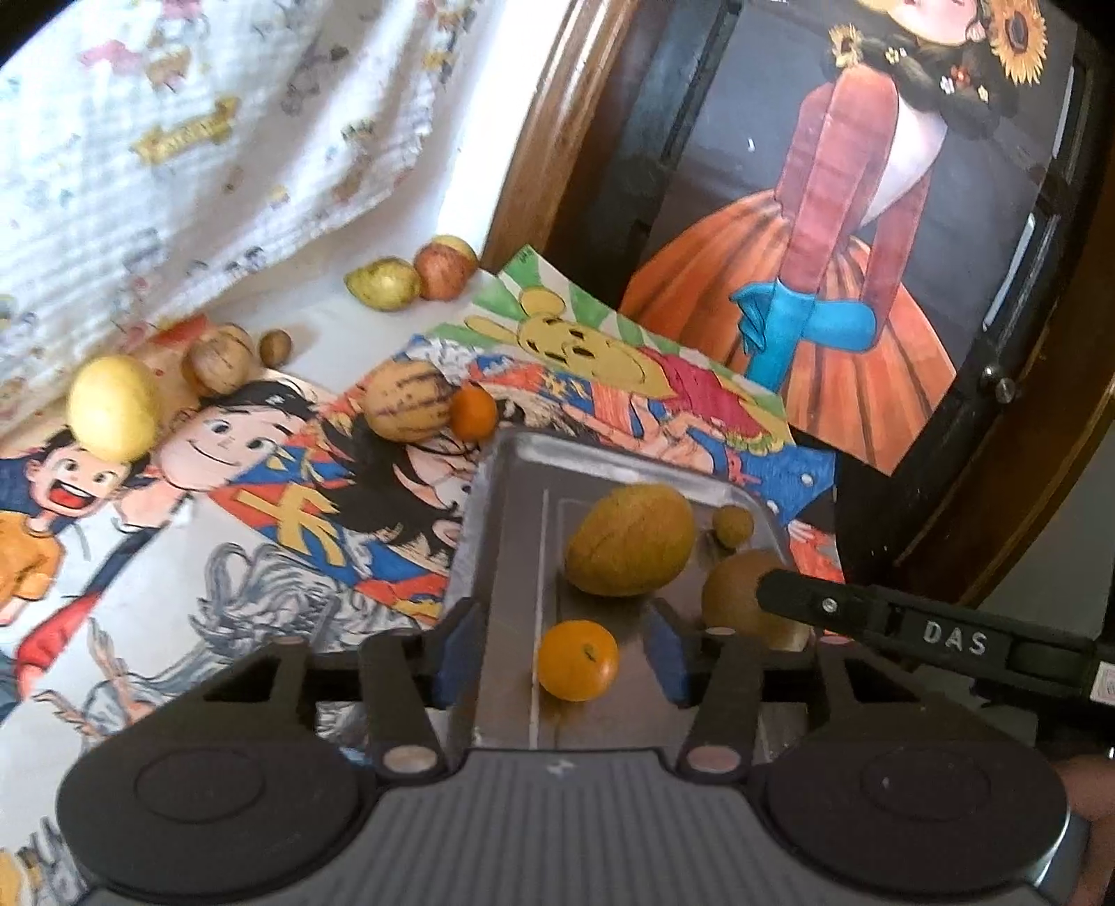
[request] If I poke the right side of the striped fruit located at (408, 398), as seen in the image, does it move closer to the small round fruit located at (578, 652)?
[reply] No.
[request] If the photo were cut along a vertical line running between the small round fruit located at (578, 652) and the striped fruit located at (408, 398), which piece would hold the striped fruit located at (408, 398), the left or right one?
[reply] Left.
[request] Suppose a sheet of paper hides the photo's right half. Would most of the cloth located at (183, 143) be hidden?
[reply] No.
